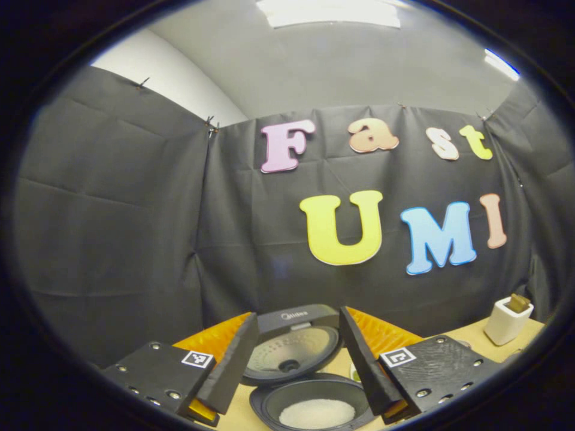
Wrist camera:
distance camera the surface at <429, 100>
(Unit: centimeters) 172.0 centimeters
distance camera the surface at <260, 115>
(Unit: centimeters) 289.7 centimeters
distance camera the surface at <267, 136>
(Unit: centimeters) 100.0 centimeters
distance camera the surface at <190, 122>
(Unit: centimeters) 97.3 centimeters
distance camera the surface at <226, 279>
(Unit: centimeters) 81.7 centimeters
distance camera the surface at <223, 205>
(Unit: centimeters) 92.3 centimeters
